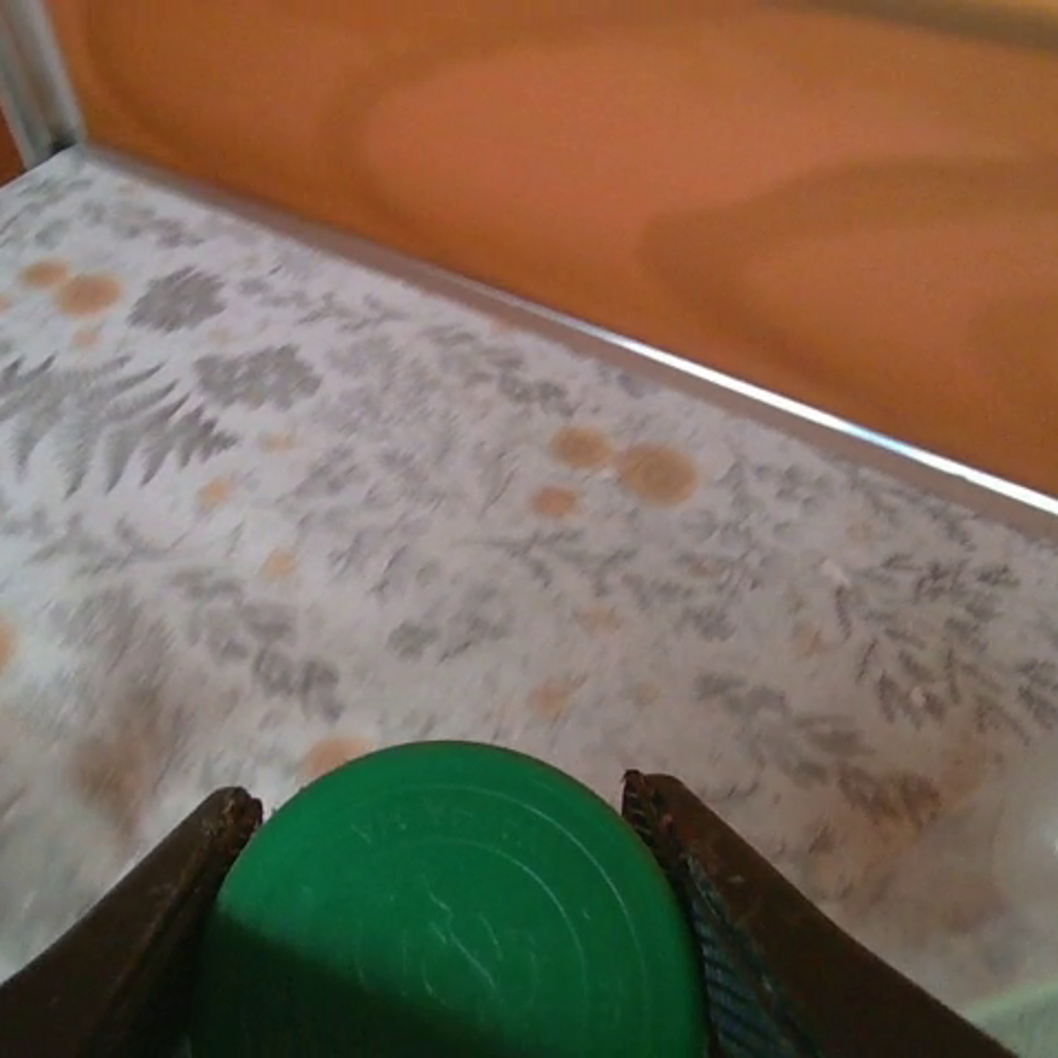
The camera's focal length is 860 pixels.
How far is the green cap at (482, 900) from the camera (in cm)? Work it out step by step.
Actual size ≈ 3.9 cm
Opposite edges: (217, 900), (675, 900)
Size in the image = 675 − 217 = 458 px
Distance from the camera = focal length × actual size / size in the image = 860 × 3.9 / 458 = 7.3 cm
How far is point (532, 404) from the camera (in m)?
0.457
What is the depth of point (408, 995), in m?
0.070
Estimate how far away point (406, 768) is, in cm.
7.8
